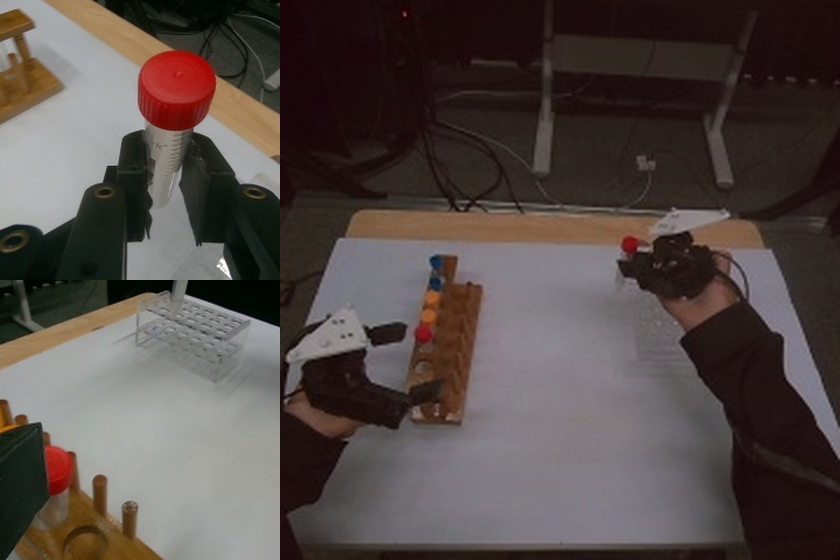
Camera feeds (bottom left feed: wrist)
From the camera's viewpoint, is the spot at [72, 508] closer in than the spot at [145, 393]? yes
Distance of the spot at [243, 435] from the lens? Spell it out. thirty-four centimetres
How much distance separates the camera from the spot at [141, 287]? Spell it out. one hundred fifty-four centimetres
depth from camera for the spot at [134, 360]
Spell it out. forty-five centimetres
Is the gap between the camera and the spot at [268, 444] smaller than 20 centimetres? no
